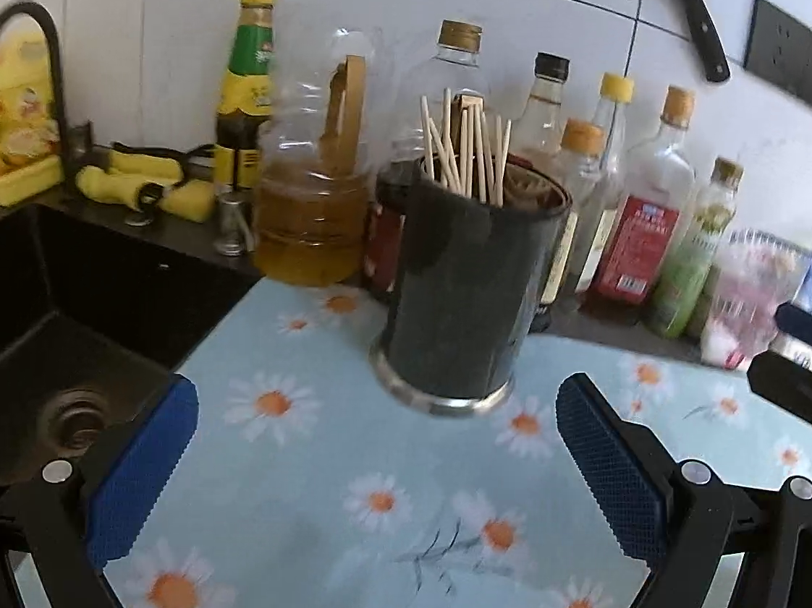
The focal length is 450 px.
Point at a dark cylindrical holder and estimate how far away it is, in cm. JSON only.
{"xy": [475, 263], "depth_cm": 25.4}
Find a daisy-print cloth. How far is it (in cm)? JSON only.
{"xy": [338, 547], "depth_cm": 20.8}
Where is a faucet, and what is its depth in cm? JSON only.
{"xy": [32, 9], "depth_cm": 33.2}
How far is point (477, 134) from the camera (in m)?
0.316
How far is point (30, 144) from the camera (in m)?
0.481
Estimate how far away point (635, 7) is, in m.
0.343
